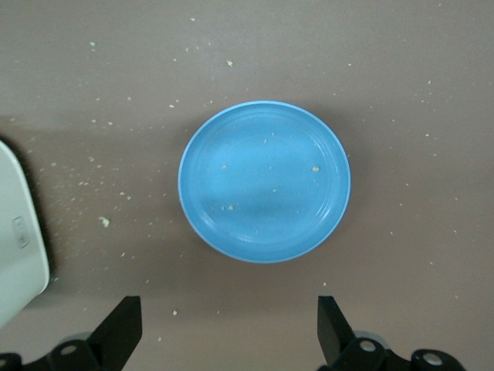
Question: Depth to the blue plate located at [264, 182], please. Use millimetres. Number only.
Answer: 364

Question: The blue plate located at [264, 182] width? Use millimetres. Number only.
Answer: 199

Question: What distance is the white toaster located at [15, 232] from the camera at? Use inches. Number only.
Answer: 13.5

